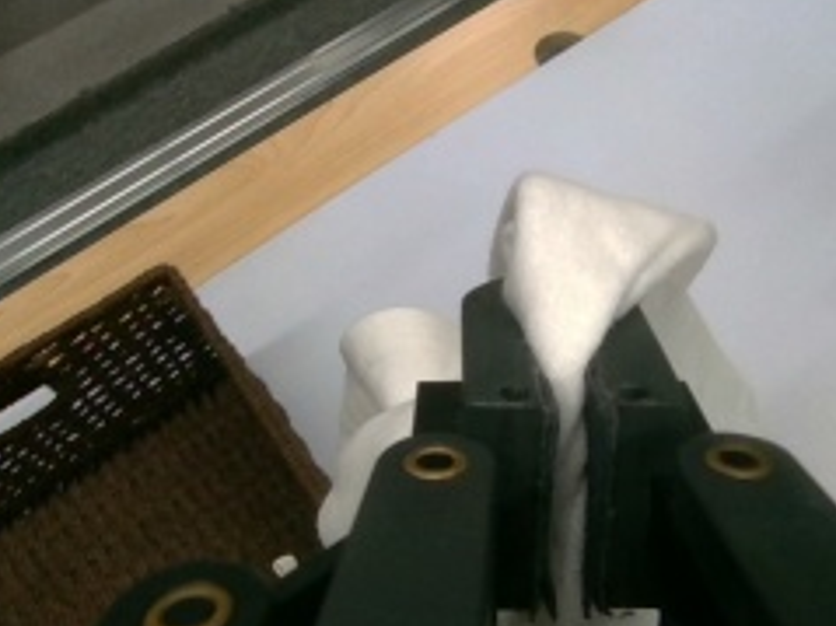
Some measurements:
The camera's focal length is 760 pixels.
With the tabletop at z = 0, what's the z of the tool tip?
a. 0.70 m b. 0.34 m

b

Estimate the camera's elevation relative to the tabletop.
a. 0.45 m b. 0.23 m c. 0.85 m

a

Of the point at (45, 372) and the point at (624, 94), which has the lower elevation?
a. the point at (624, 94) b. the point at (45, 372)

a

